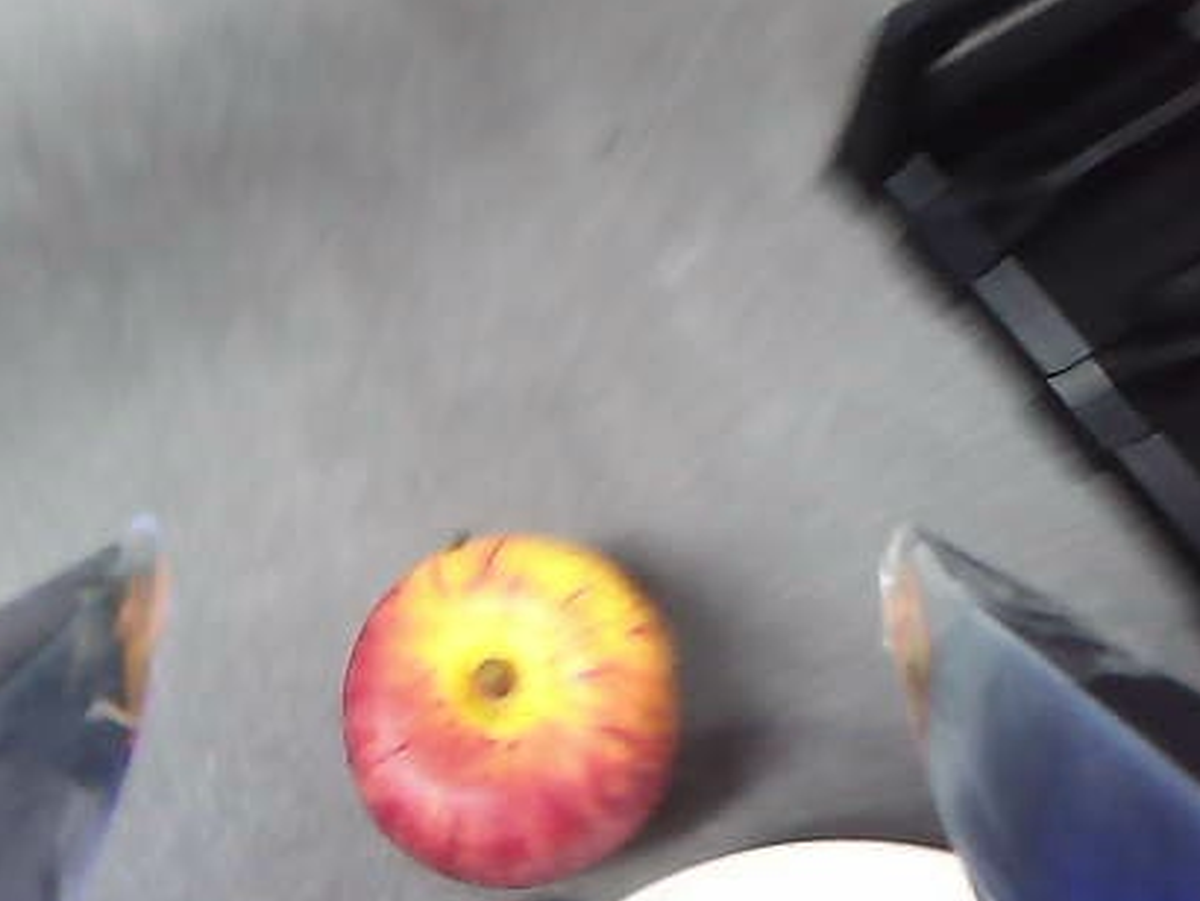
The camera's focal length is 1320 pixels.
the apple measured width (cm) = 6.6
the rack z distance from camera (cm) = 32.9
